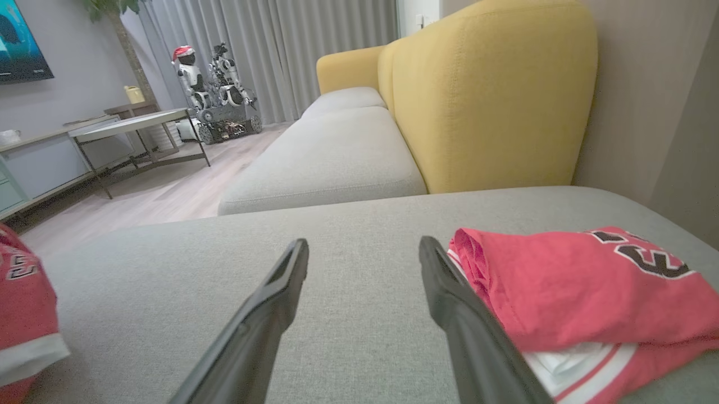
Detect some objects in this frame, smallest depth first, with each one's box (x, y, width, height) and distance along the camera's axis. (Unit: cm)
1. red jersey: [449, 227, 270, 176]; 21.1 cm
2. yellow gray sofa: [25, 81, 694, 323]; 33.7 cm
3. yellow gray sofa: [219, 0, 378, 214]; 52.3 cm
4. humanoid robot: [210, 42, 46, 67]; 320.1 cm
5. humanoid robot: [172, 46, 40, 66]; 322.9 cm
6. gray curtain: [140, 0, 257, 124]; 334.6 cm

